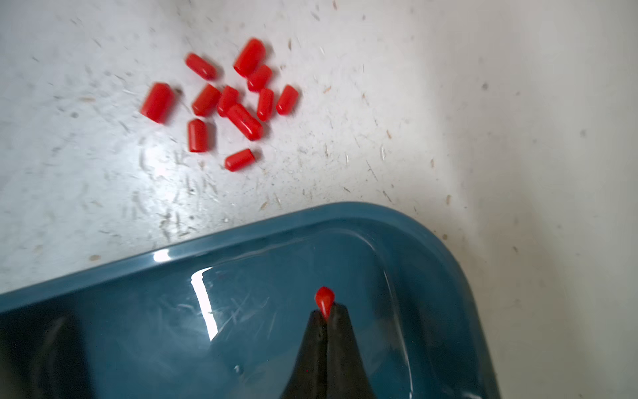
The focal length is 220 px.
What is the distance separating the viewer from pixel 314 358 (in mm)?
70

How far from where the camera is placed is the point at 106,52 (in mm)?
143

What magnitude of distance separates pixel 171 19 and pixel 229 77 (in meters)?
0.051

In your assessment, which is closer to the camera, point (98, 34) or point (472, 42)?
point (98, 34)

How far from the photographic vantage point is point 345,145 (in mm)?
154

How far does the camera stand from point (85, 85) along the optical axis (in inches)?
5.58

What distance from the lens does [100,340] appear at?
0.445ft

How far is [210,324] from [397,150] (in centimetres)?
16.3

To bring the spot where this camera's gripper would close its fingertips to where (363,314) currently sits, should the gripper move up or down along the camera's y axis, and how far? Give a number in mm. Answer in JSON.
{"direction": "down", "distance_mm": 21}

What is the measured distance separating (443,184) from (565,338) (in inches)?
5.56

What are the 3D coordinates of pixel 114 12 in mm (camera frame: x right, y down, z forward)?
(-134, -111, 144)

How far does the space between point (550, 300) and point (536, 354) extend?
0.038m

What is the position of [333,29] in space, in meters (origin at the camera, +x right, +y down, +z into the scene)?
(0.009, -0.108, 0.155)

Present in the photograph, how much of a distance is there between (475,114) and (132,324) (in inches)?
10.39

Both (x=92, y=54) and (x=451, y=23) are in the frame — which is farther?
(x=451, y=23)

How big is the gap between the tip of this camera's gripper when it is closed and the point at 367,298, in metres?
0.060

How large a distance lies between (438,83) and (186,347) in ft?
0.777

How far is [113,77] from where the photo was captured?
0.143 m

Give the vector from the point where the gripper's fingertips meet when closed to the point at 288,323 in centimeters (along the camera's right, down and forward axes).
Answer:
(-2.2, 2.6, 5.0)

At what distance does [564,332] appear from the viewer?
165 millimetres

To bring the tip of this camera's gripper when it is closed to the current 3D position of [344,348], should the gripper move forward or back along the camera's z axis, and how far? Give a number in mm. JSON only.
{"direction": "back", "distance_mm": 23}

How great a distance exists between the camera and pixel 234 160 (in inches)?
5.51

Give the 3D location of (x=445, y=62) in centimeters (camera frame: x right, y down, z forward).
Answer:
(9.0, -9.1, 16.2)

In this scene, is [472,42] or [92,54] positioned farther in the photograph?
[472,42]

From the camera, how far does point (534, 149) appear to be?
0.166 m
